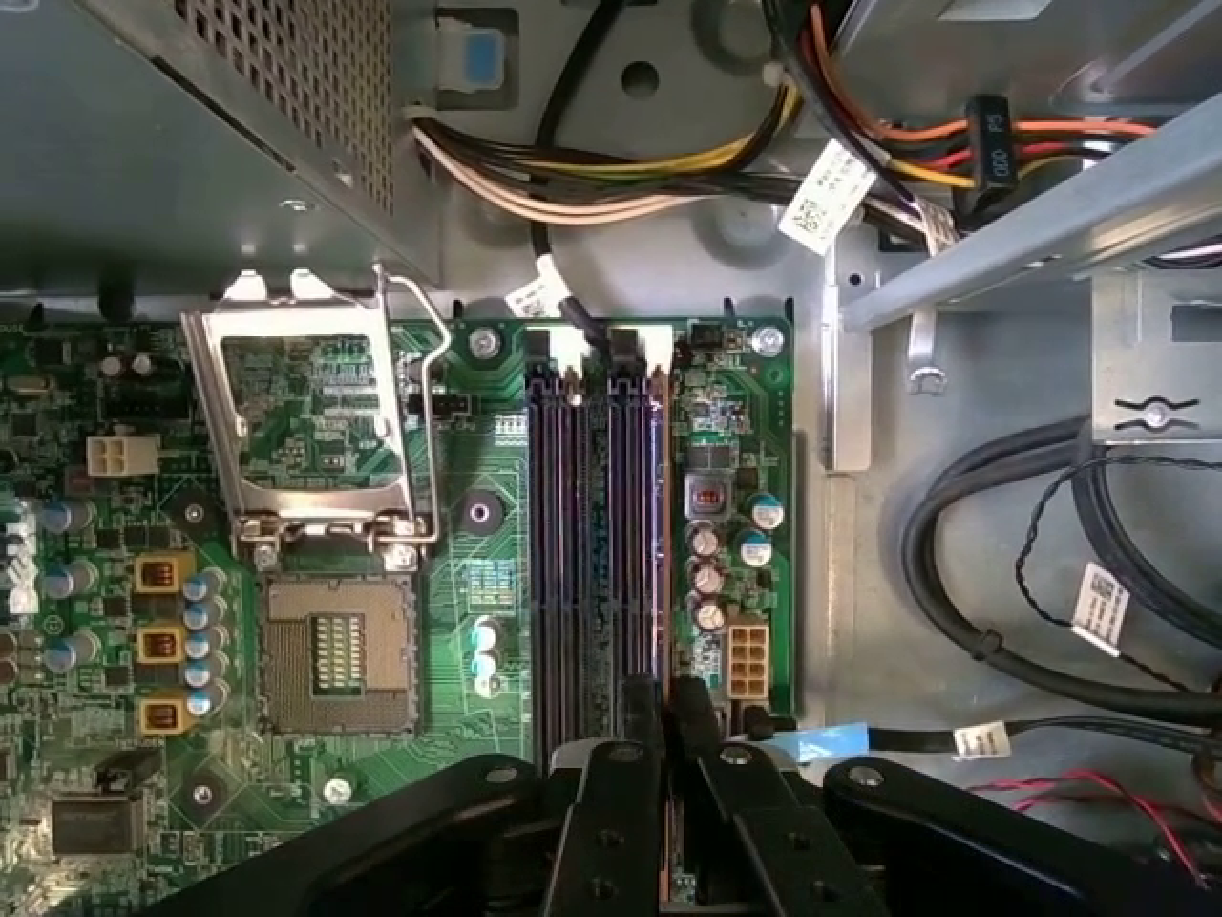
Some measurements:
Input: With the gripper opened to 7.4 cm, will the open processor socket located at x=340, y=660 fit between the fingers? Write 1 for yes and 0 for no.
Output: 1
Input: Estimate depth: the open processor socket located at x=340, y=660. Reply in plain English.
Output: The estimated depth of the open processor socket located at x=340, y=660 from the camera is 20 cm.
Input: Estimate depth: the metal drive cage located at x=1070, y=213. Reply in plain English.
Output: From the lens, the metal drive cage located at x=1070, y=213 is about 9 cm away.
